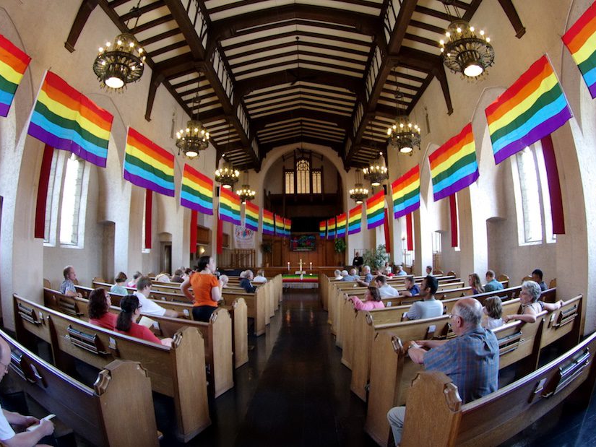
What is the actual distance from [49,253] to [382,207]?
35.0 feet

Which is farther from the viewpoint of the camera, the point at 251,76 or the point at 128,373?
the point at 251,76

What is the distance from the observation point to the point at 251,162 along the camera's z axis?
17795 millimetres

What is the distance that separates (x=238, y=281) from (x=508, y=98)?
24.2ft

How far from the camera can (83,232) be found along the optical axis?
28.9 feet

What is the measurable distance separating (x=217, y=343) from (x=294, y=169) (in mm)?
17782

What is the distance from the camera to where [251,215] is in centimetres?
1499

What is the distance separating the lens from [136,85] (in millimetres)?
8203

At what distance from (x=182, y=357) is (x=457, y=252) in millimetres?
9900

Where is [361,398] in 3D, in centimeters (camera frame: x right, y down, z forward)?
(59, 164, 309)

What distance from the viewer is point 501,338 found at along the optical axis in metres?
2.82

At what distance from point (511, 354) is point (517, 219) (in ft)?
21.4

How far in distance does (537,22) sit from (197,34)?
663cm

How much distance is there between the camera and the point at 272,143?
1785 cm

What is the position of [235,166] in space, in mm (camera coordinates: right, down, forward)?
(-3432, -3087, 17525)

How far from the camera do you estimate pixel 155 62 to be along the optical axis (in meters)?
8.55

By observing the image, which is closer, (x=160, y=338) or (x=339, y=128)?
(x=160, y=338)

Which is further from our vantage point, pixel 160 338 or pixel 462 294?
pixel 462 294

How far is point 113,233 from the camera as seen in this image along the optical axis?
31.7ft

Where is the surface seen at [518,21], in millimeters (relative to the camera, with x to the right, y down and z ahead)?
(3816, -3518, 5849)

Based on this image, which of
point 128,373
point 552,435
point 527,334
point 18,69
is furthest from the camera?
point 18,69

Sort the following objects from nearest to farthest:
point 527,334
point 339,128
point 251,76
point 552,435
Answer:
point 552,435, point 527,334, point 251,76, point 339,128

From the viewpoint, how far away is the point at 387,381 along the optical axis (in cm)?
237
